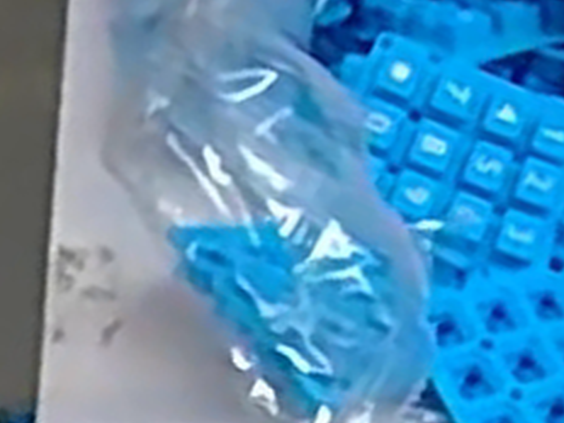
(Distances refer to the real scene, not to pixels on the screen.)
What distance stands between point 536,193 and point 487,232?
1.5 cm

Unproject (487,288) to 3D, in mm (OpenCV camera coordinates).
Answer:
(49, 18, 399)

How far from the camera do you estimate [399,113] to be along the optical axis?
1.368 ft

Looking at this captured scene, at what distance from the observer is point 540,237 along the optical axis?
16.03 inches

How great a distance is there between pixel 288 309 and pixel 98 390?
5.9 centimetres

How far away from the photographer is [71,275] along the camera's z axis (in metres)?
0.43

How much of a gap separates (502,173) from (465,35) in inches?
1.75

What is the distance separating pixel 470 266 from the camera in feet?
1.34

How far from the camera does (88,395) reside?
1.307ft

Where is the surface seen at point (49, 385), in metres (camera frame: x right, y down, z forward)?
(-0.054, 0.041, 0.406)

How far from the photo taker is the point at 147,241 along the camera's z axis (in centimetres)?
42.8

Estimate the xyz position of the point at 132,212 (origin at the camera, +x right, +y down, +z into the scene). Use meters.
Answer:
(-0.037, 0.000, 0.430)

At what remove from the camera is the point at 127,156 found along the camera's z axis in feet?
1.42

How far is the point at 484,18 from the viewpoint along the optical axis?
437 mm

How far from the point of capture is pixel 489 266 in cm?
40.6
